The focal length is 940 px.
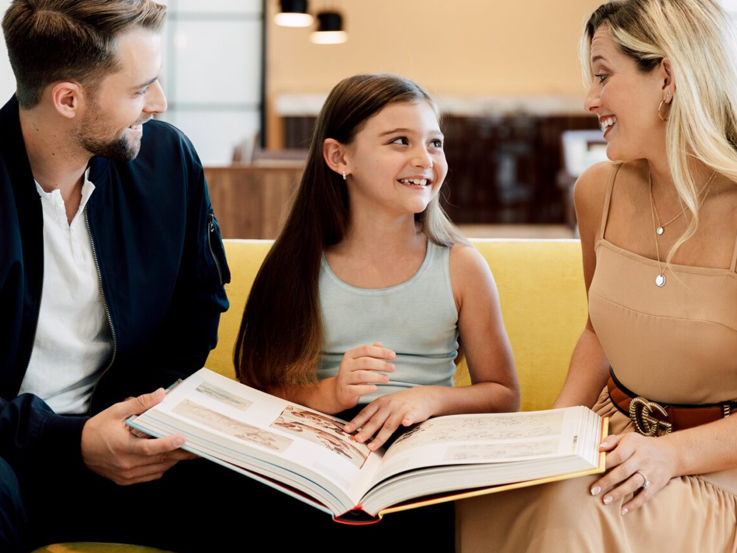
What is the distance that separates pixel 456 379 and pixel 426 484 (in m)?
0.83

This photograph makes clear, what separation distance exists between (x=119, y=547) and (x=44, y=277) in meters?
0.44

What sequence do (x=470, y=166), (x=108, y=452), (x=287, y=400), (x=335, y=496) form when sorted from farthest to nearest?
(x=470, y=166)
(x=287, y=400)
(x=108, y=452)
(x=335, y=496)

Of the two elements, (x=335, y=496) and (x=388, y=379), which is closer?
(x=335, y=496)

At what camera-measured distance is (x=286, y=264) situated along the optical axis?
5.53 feet

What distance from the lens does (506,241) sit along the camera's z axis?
2.02m

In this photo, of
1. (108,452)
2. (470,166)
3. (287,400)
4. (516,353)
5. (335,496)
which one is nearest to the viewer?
(335,496)

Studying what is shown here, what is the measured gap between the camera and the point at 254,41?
889cm

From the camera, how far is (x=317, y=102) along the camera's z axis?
8.92m

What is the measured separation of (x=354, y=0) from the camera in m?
9.13

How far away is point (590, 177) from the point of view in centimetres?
165

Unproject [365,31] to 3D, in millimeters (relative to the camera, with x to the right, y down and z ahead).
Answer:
(-26, -2390, 9142)

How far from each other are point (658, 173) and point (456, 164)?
7.39m

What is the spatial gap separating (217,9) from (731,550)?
830 cm

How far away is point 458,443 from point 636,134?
0.57 metres

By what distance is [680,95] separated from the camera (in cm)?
136

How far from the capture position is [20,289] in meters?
1.43

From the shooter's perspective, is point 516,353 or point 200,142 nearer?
point 516,353

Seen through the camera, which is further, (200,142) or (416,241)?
(200,142)

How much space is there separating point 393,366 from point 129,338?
0.47 metres

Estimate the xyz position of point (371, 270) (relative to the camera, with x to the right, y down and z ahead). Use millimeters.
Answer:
(5, -10, 1687)

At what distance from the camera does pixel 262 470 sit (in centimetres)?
113

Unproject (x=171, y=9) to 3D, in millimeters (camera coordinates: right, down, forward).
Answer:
(-1837, -2489, 8722)
